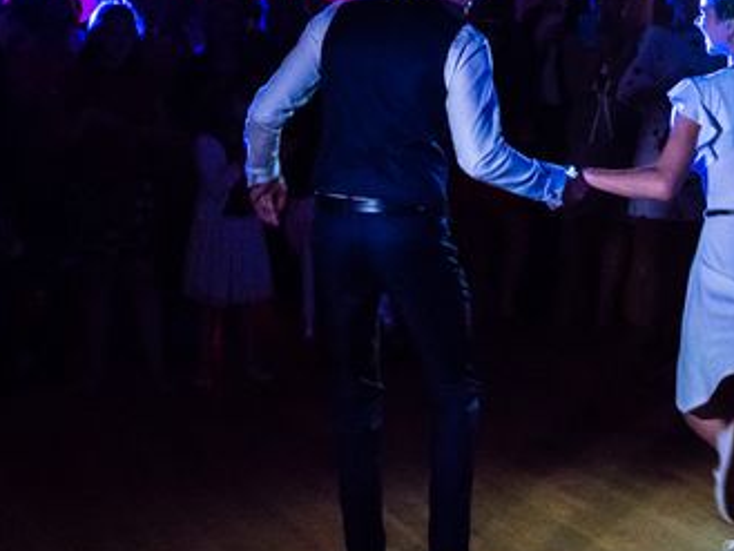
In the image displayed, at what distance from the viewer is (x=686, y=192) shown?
6.86 m

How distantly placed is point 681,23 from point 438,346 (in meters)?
3.52

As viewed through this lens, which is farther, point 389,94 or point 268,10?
point 268,10

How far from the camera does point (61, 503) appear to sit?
4952 millimetres

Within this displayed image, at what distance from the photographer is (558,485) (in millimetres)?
5083

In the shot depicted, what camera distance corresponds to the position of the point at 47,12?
676 centimetres

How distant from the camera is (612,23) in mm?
7540

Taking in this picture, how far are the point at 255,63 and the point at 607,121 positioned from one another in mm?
1638

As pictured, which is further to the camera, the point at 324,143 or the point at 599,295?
the point at 599,295

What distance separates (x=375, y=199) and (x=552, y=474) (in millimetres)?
1800

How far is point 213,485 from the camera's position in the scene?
16.8ft

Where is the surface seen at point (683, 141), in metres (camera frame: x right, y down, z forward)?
(0.75, -0.32, 3.84)

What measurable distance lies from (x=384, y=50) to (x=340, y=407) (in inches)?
33.8

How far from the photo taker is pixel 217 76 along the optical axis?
21.0 ft

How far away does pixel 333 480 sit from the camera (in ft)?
16.9

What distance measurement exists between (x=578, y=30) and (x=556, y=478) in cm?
317

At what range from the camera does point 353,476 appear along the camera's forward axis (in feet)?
12.8

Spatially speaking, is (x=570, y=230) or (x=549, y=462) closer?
(x=549, y=462)

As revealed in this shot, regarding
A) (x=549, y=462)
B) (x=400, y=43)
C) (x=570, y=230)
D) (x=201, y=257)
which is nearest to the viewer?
(x=400, y=43)

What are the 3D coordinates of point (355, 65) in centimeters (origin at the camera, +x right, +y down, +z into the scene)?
(-3, -47, 367)

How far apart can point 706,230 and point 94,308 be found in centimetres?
317

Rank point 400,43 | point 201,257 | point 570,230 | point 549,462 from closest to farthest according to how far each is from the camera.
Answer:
point 400,43, point 549,462, point 201,257, point 570,230

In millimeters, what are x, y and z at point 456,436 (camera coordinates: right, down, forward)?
(209, 376, 3820)
